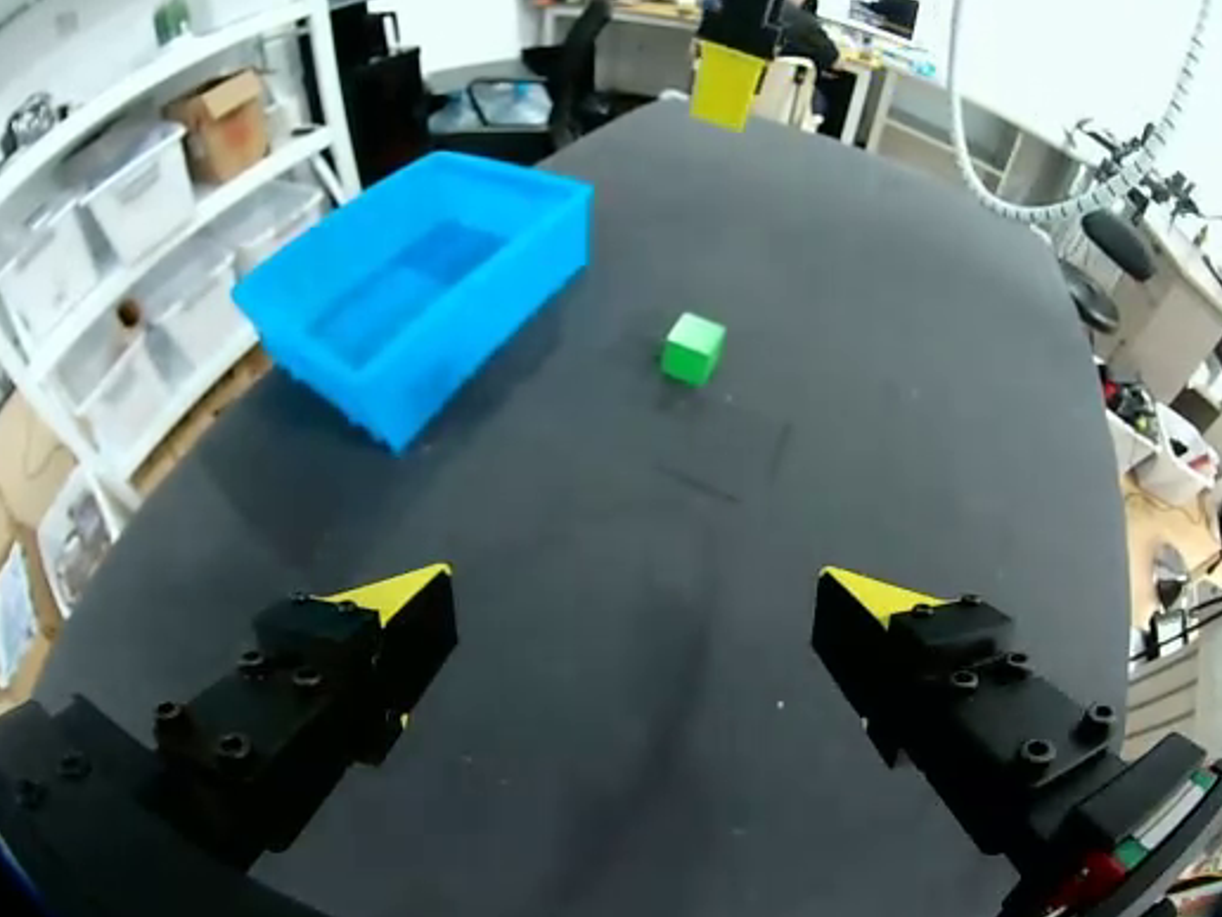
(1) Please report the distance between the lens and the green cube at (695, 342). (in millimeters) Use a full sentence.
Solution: The estimated depth of the green cube at (695, 342) from the camera is 306mm.
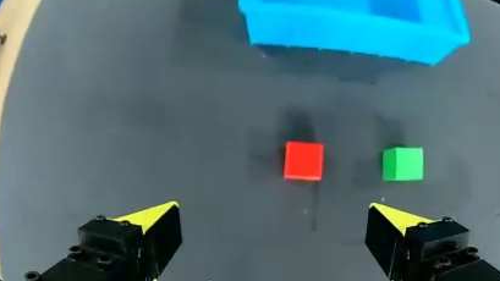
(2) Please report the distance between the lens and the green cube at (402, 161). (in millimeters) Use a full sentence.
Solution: The estimated depth of the green cube at (402, 161) from the camera is 209mm.
